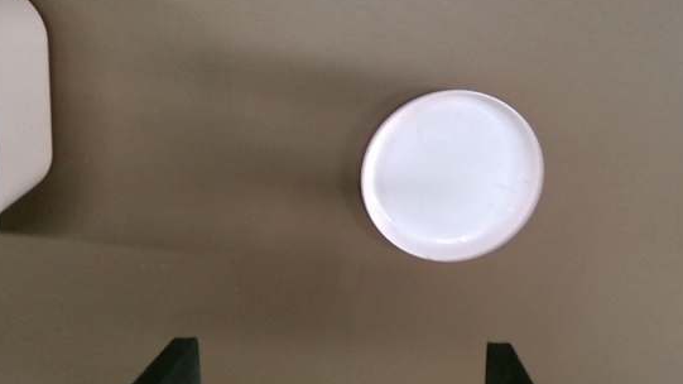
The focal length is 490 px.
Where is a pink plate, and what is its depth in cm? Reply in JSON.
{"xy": [453, 174], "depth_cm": 51.5}
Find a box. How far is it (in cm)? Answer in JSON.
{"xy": [5, 110], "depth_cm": 37.9}
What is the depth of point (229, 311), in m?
0.56
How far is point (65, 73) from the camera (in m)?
0.46
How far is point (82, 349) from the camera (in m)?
0.56
